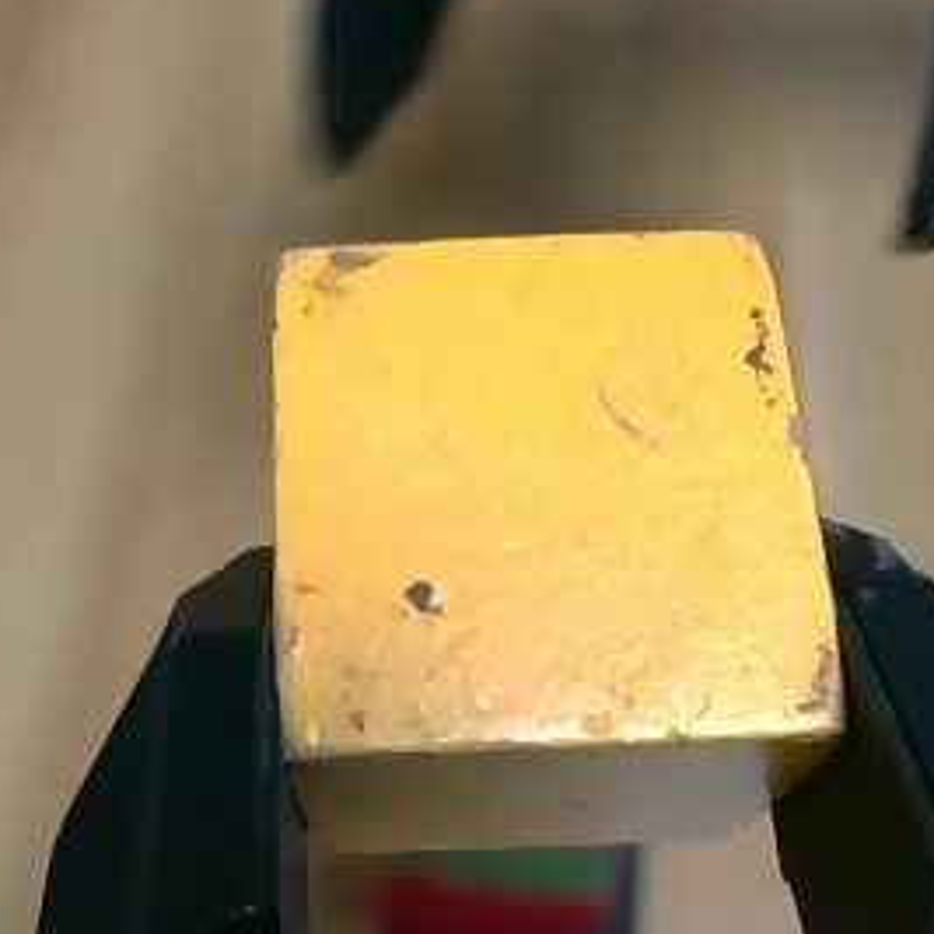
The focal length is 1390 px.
Operator: How wide does the yellow block @ (x=550, y=512) measure (m)?
Robot: 0.041 m
